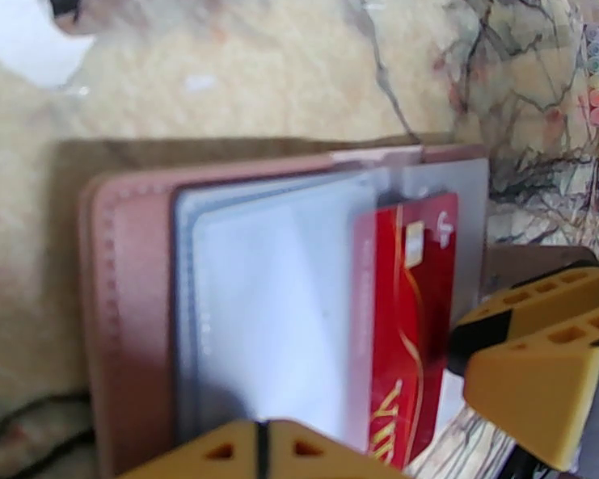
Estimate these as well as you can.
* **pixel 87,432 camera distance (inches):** 3.2
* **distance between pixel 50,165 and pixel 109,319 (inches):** 0.9
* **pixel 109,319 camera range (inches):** 2.9
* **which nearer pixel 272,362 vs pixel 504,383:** pixel 272,362
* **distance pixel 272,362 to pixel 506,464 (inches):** 12.0
